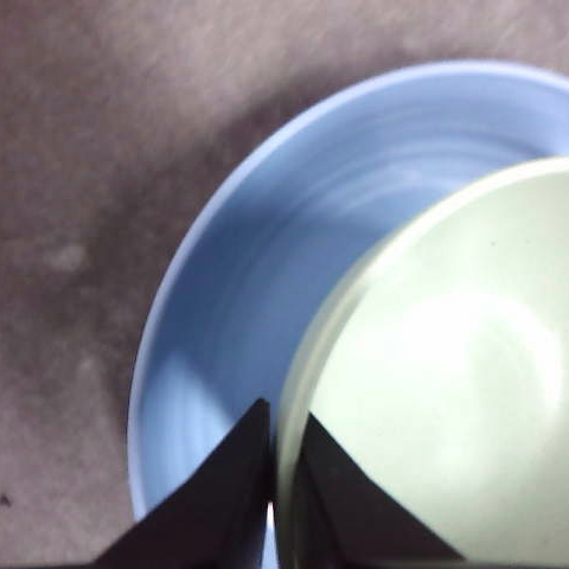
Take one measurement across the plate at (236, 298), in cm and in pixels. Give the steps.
Real span ≈ 14.7 cm
Edge pixels: (133, 381), (562, 77)
Apparent span = √((562 − 133)² + (381 − 77)²) = 526 px
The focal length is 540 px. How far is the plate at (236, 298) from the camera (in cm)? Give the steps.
Depth = focal length × real span ÷ apparent span = 540 × 14.7 ÷ 526 = 15.1 cm
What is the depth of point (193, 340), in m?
0.145
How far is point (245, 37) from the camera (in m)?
0.161
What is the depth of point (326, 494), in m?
0.081
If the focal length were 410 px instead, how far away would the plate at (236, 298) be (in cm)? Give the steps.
Depth = focal length × real span ÷ apparent span = 410 × 14.7 ÷ 526 = 11.5 cm
